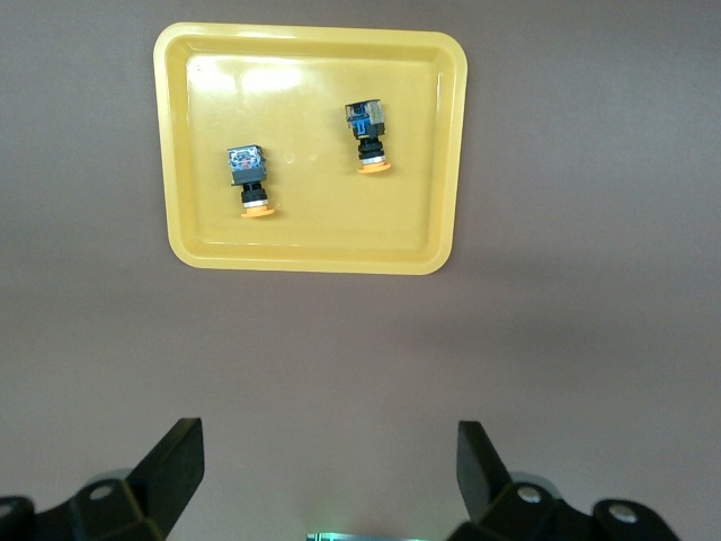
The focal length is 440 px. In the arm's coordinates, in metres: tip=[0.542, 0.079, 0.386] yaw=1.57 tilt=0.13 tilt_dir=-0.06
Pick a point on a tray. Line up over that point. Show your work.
Tray: pixel (303, 258)
Going straight down, the gripper lands at: (353, 245)
Offset right in the image ≈ -0.059 m
Offset up in the image ≈ -0.012 m
Image right, in the arm's axes = (cos(yaw), sin(yaw)) = (cos(1.57), sin(1.57)) = (0.001, 1.000)
Image up, in the arm's axes = (-sin(yaw), cos(yaw)) = (-1.000, 0.001)
Move = offset right × image right + offset up × image up = -0.059 × (0.001, 1.000) + (-0.012) × (-1.000, 0.001) = (0.012, -0.059) m
Goal = tip + move = (0.542, 0.079) + (0.012, -0.059) = (0.554, 0.020) m
Distance to move = √(0.012² + (-0.059)²) = 0.060 m
Lined up before moving (within 0.02 m)? 0.060 ≥ 0.02, so no
